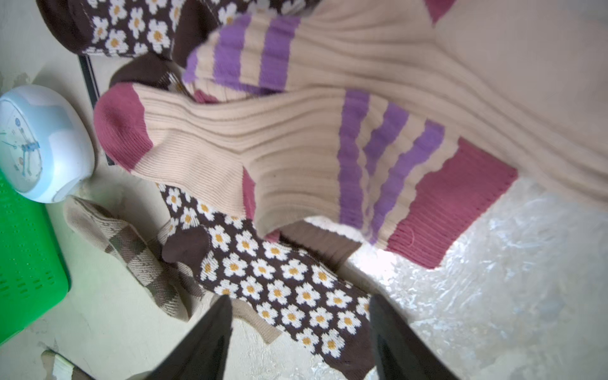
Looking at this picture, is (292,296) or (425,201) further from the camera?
(292,296)

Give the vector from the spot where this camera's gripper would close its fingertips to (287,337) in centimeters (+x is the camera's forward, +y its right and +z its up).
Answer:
(10.6, -1.3, -8.0)

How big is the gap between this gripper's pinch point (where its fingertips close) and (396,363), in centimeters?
4.0

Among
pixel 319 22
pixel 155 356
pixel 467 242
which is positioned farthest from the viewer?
pixel 155 356

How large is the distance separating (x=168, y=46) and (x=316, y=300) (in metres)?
0.225

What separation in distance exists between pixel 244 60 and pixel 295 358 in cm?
23.3

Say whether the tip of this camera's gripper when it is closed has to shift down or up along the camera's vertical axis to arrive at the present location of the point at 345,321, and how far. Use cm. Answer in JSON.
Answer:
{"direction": "down", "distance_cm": 5.1}

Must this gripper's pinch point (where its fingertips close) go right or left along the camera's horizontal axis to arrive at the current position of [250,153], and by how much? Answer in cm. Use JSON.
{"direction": "left", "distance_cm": 2.9}

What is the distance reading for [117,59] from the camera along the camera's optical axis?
197mm

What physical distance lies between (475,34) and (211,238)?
21.7cm

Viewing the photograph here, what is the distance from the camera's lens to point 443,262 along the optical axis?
0.145 meters

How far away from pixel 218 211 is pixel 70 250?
10.29 inches

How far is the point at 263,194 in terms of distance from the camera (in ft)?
0.345

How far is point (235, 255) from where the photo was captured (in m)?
0.178

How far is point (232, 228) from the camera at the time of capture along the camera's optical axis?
17.4 centimetres

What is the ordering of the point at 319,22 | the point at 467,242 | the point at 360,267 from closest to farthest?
the point at 319,22
the point at 467,242
the point at 360,267

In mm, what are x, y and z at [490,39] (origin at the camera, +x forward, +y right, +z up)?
(113, 101, 73)

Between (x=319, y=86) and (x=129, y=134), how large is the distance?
177 mm

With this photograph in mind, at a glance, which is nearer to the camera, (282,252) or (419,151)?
(419,151)

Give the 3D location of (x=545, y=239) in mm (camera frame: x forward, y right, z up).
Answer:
(125, 144, -28)

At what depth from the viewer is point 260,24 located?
4.26 inches

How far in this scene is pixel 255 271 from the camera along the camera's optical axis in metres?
0.179

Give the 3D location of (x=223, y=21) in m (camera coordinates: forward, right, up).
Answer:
(0.155, -0.056, 0.113)

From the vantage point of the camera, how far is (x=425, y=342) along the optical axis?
0.523ft

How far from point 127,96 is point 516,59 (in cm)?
26.3

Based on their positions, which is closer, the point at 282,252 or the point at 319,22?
the point at 319,22

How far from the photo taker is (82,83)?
8.42 inches
